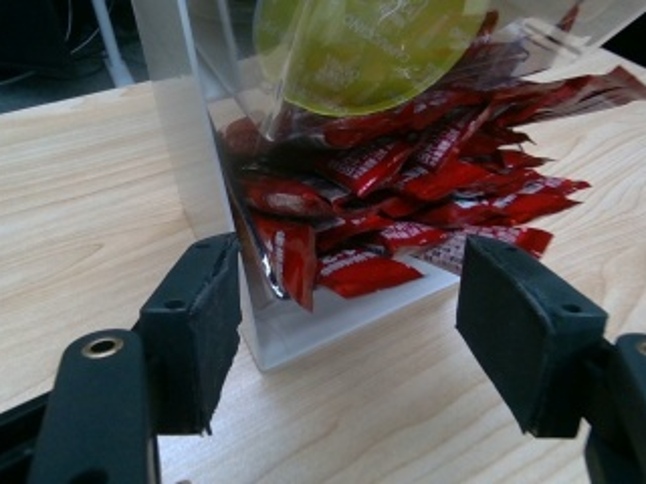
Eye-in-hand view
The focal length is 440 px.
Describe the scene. A pile of small red packets sits inside a clear and whitish container, with a yellow-green rounded shape above them. Two dark gripper fingers reach in from the left and right sides. Some dark background with cables shows at the upper left.
Please report the distance between the lens and the red sachets at [404, 202]. In meters, please. A rough figure will do. 0.15
How long would a straight line from the surface at [398, 249] to the spot at [364, 49] be? In meters, please. A rough figure will do. 0.06
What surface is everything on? A light wood-grain tabletop
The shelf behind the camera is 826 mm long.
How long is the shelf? 826 mm
Calculate the distance from the surface at [146, 192] to the red sachets at [404, 202]. In meters, please. A rough figure will do. 0.20
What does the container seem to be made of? It seems to be made of translucent plastic.
